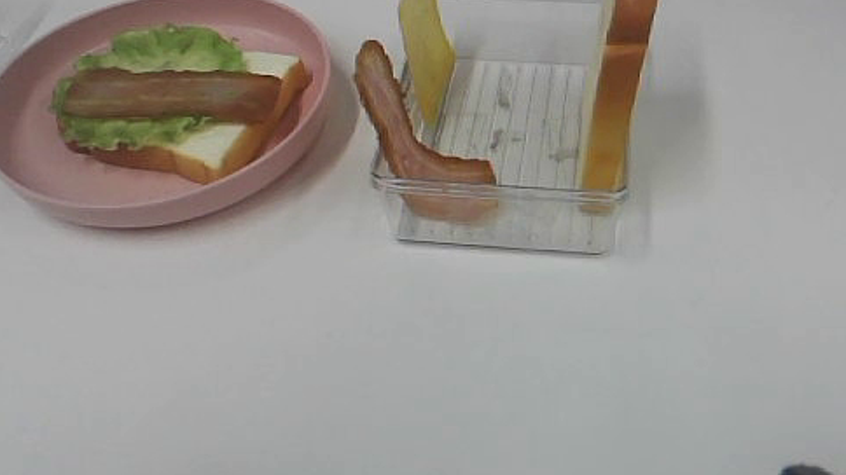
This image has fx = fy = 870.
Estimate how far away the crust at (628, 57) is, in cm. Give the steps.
True span ≈ 2.0 cm
Endpoints: (602, 52), (644, 60)
Span in the image = √((644 - 602)² + (60 - 52)²) = 43 px
Distance from the camera = focal length × true span / span in the image = 870 × 2.0 / 43 = 40.5 cm
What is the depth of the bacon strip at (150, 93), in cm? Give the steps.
True span ≈ 12.5 cm
Endpoints: (67, 91), (277, 98)
Span in the image = √((277 - 67)² + (98 - 91)²) = 210 px
Distance from the camera = focal length × true span / span in the image = 870 × 12.5 / 210 = 51.8 cm
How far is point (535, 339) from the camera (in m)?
0.432
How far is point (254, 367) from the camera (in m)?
0.425
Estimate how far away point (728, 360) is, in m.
0.422
